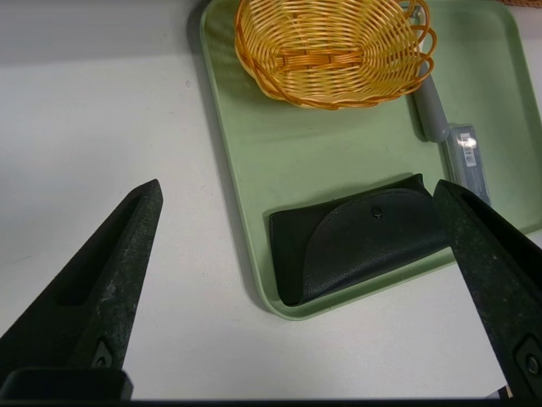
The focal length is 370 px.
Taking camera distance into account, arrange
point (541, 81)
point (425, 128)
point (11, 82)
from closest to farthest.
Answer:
point (11, 82)
point (425, 128)
point (541, 81)

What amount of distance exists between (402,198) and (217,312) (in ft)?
0.584

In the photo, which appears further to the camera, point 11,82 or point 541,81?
point 541,81

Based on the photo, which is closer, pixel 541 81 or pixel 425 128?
pixel 425 128

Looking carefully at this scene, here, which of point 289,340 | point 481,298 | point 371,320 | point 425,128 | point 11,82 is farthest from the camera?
point 425,128

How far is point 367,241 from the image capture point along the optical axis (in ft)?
0.930

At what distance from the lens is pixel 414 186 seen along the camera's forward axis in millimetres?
333

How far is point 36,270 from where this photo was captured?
0.235 meters

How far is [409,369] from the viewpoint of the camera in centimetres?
33.3

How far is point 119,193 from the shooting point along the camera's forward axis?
0.258 metres

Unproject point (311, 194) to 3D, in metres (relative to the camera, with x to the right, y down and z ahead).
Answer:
(0.035, -0.007, 0.311)

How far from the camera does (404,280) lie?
0.327 metres

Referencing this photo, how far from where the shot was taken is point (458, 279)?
14.34 inches

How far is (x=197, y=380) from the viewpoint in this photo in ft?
0.870

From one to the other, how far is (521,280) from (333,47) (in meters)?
0.279

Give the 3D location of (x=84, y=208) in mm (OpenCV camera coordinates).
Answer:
(-129, 4, 249)

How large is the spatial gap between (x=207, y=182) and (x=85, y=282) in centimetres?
20.6

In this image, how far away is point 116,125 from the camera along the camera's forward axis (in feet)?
0.858

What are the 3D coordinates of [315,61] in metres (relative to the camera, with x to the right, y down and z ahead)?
(0.038, -0.119, 0.307)

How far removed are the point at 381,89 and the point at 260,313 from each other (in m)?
0.212

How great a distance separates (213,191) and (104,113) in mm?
96

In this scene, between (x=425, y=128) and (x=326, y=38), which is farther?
(x=425, y=128)

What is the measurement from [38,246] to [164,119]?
123mm
